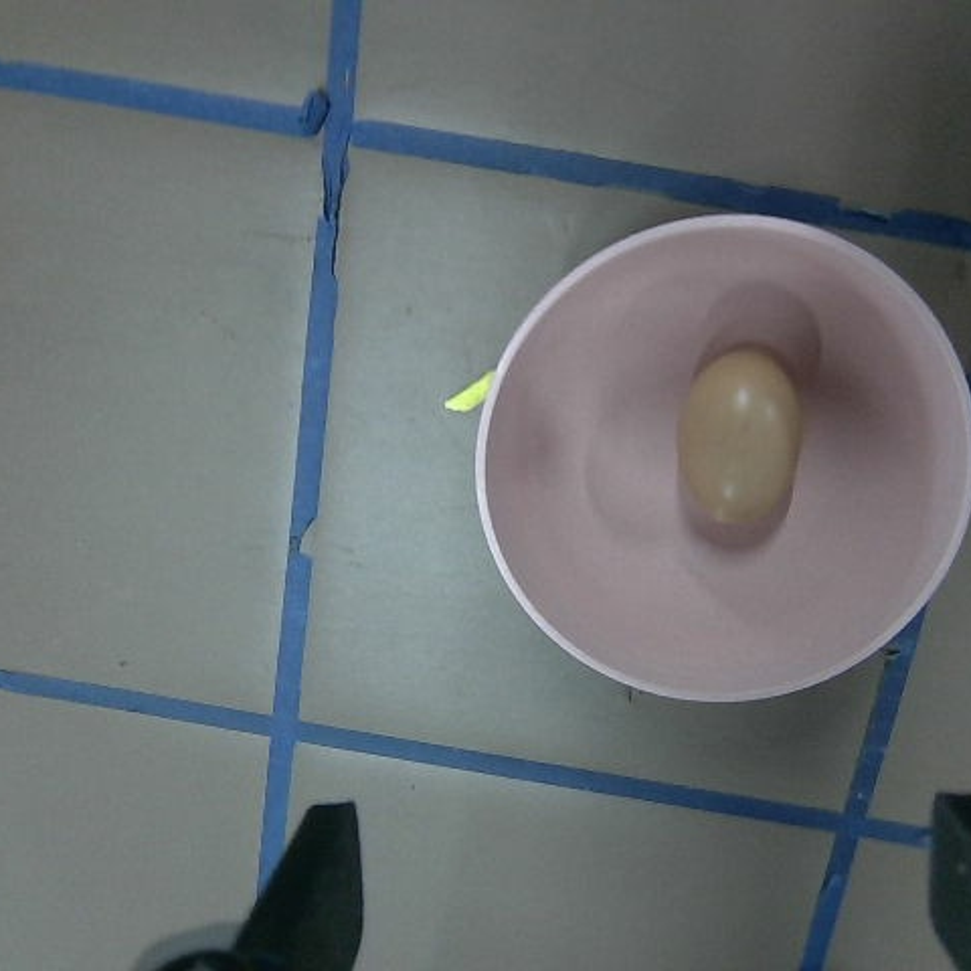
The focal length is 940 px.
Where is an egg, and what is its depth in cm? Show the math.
Pixel: (743, 415)
Edges: (739, 350), (739, 522)
Span in pixels = 522 - 350 = 172 px
Physical span ≈ 5.8 cm
Distance from the camera = focal length · physical span / span in pixels = 940 · 5.8 / 172 = 31.7 cm
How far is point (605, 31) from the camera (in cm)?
31.2
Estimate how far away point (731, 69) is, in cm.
31.4
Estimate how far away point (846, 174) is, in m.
0.32
